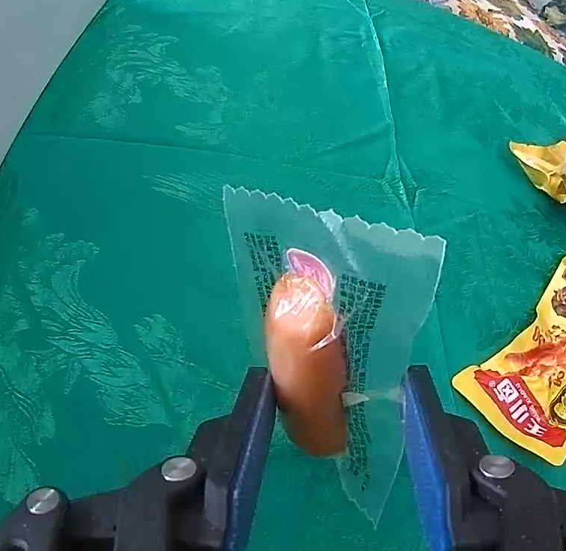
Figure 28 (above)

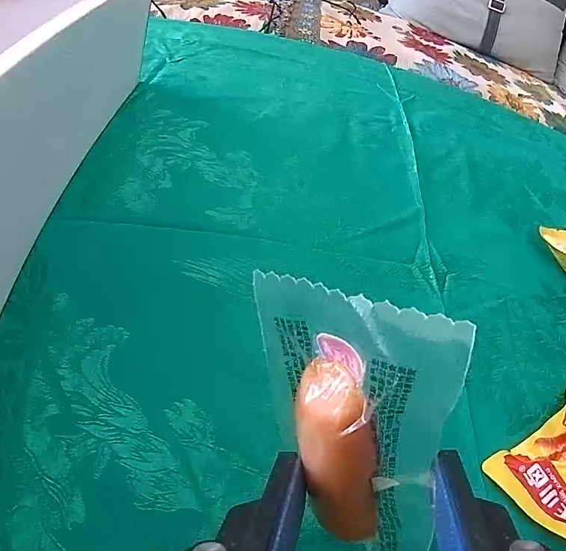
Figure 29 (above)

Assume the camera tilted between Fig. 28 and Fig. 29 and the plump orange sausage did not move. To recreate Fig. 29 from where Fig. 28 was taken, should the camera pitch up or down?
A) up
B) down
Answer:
A
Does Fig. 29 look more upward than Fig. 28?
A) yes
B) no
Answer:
A
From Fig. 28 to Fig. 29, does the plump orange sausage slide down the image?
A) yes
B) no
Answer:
A
